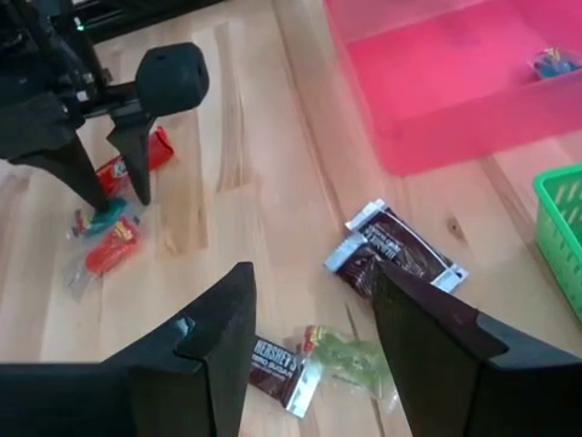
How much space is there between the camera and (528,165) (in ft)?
0.903

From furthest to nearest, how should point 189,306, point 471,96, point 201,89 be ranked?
point 471,96 → point 201,89 → point 189,306

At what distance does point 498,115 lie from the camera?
250mm

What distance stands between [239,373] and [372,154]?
0.252 meters

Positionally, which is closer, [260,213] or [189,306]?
[189,306]

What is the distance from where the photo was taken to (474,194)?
273 mm

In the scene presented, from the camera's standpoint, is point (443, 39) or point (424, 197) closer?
point (424, 197)

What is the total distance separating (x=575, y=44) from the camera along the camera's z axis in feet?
1.051

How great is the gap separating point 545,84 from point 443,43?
0.145 meters

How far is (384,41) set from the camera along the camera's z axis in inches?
14.60

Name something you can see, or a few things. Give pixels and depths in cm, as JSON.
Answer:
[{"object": "green gummy", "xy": [352, 359], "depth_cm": 23.3}]

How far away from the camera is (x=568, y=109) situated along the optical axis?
25.7 centimetres

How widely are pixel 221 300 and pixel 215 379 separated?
1.9 centimetres

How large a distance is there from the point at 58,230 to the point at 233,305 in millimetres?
322

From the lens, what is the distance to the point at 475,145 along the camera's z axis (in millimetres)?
273

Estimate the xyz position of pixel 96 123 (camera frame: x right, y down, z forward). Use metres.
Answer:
(-0.201, -0.098, 0.403)

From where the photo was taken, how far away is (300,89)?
36.3 centimetres

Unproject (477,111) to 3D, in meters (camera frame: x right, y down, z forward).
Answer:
(0.115, -0.066, 0.243)
